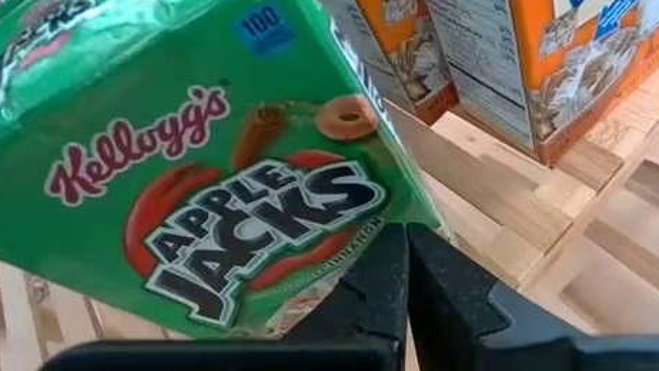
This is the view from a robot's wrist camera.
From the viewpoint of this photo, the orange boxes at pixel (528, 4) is 99 mm away.
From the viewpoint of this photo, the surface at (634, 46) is 133 mm away.
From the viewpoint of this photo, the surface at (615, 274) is 279 mm away.
